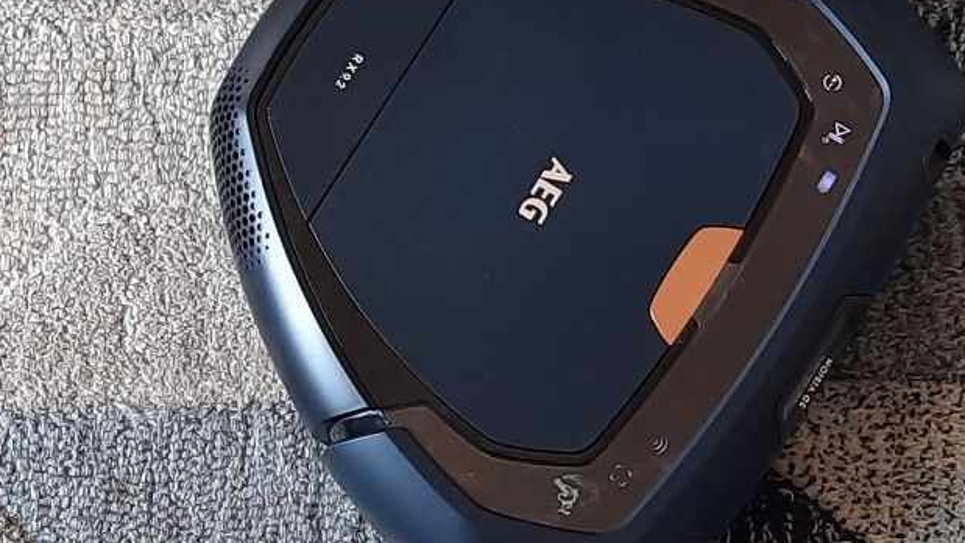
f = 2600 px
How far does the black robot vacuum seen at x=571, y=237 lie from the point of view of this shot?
1048 mm
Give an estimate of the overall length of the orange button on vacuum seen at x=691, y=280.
49 mm
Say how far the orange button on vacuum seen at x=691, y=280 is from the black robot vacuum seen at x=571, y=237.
52 mm
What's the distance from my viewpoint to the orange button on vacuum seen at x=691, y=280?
1044 mm
